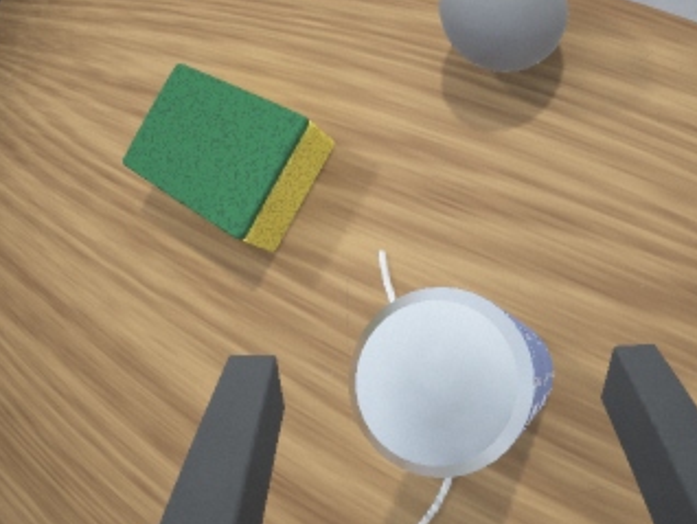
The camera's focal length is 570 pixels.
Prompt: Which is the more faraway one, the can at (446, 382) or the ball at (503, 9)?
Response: The ball.

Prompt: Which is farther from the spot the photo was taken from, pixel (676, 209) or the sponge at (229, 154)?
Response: The sponge at (229, 154).

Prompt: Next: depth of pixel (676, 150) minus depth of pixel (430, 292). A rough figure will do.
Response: 0.10 metres.

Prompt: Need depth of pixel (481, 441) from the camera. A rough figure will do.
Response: 0.14 metres.

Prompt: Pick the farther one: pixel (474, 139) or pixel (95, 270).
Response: Pixel (95, 270).

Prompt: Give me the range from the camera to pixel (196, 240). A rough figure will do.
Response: 0.36 metres.

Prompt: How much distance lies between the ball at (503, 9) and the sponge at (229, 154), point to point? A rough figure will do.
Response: 0.16 metres.

